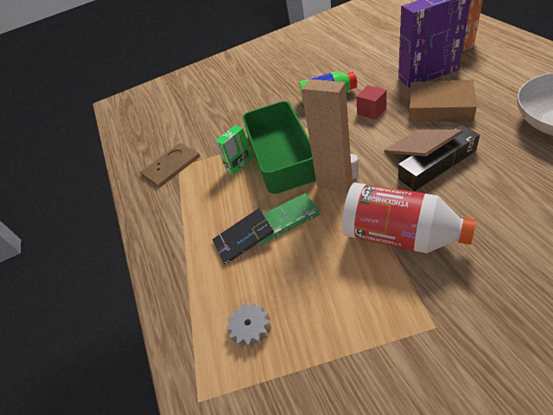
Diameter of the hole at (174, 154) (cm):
2.9
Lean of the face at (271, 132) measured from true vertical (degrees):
90
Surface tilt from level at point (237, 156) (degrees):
90
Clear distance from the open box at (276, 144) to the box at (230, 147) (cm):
0.5
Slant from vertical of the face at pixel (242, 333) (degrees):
90
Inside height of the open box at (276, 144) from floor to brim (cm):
4.2
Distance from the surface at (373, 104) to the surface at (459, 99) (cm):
13.2
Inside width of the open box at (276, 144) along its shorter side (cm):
8.0
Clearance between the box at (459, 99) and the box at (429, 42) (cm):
2.4
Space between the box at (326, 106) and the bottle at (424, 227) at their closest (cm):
3.2
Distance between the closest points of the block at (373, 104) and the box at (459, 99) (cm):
3.8
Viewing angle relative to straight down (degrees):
43
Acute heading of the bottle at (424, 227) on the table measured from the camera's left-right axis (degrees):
23
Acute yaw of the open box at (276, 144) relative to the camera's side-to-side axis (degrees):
75
